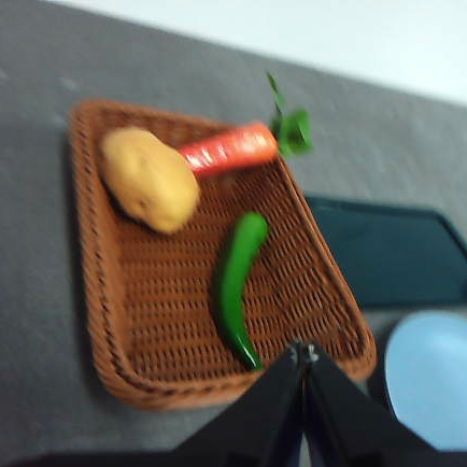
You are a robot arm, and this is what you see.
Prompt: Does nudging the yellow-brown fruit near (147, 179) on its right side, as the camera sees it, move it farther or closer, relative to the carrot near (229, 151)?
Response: farther

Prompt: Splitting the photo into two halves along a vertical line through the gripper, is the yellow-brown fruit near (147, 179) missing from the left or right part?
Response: right

